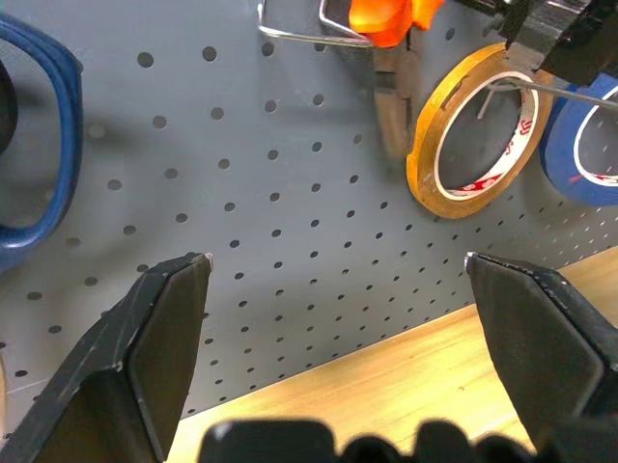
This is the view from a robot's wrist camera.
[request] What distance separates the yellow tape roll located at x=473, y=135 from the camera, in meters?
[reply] approximately 0.233 meters
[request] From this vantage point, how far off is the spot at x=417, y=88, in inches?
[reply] approximately 7.8 inches
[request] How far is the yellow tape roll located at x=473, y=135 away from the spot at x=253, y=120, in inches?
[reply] approximately 5.5 inches
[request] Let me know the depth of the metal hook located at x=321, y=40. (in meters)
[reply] approximately 0.162 meters
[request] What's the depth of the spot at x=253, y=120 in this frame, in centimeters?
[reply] approximately 17.4 centimeters
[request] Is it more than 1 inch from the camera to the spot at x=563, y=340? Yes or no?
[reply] yes
